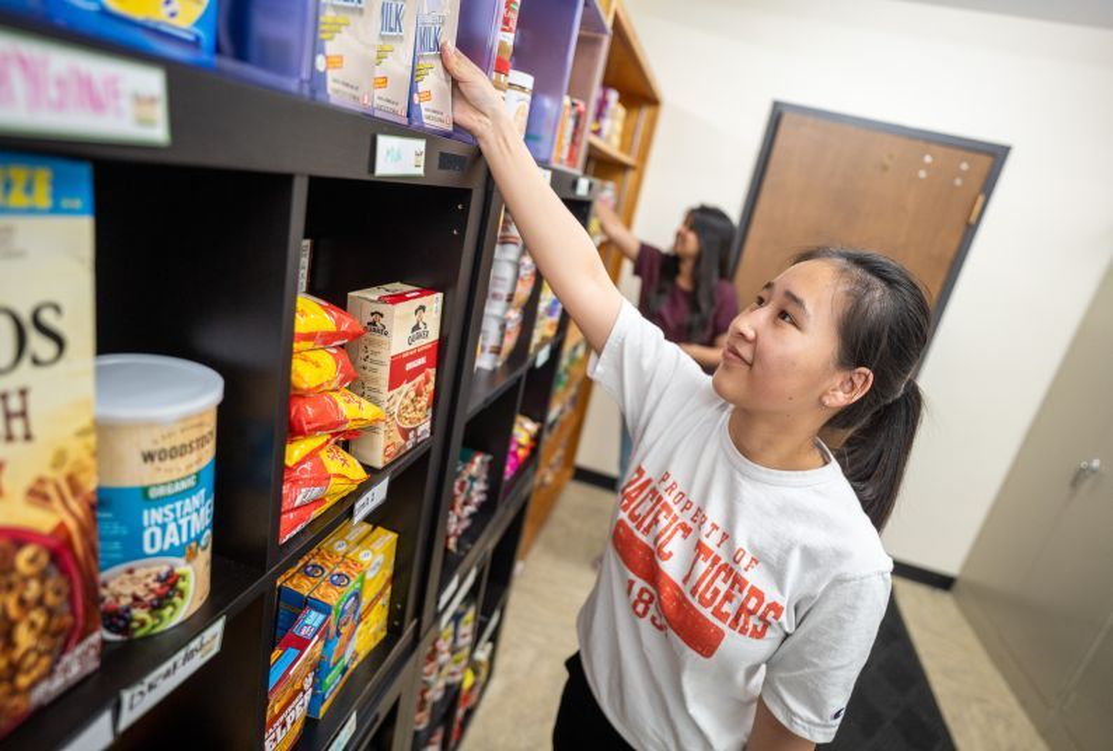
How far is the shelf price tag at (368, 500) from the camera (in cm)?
89.1
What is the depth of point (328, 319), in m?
0.751
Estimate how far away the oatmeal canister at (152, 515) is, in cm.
54.4
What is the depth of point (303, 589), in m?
0.938
